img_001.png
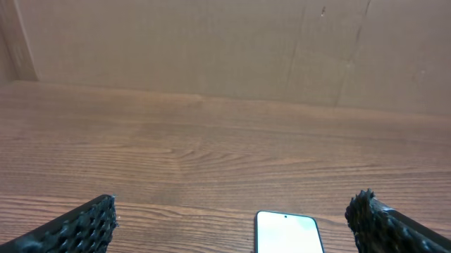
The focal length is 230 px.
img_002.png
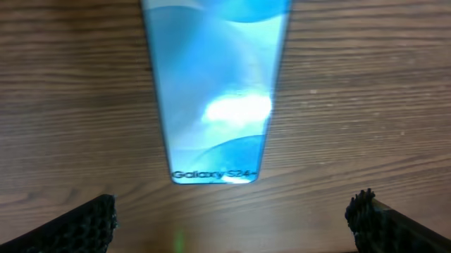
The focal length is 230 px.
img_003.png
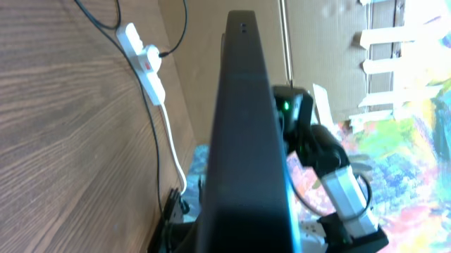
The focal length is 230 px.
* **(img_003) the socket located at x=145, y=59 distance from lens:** 0.507 m.
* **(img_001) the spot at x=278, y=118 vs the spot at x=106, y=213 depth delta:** 0.456 m.
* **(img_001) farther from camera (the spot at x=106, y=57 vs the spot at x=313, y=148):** The spot at x=106, y=57.
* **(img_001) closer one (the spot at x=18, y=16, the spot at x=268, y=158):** The spot at x=268, y=158.
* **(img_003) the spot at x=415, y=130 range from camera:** 1.005 m.
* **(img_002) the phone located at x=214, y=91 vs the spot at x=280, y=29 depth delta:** 0.022 m.
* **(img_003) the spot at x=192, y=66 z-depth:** 0.899 m.
